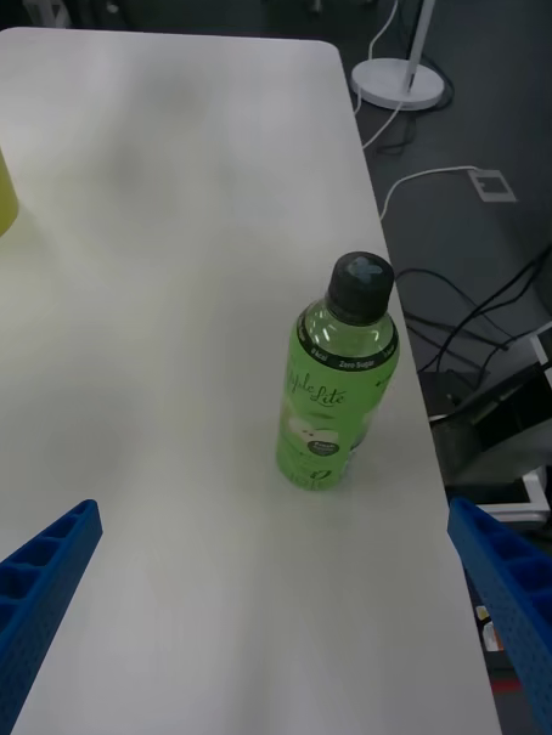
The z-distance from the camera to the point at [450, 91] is 2.42 meters.
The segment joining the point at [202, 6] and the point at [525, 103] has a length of 2.03 meters.
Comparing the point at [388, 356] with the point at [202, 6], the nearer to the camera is the point at [388, 356].
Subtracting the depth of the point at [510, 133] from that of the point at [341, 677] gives -1.91 meters.
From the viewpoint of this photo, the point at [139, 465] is 0.39 meters away.
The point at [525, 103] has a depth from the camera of 2.39 meters.
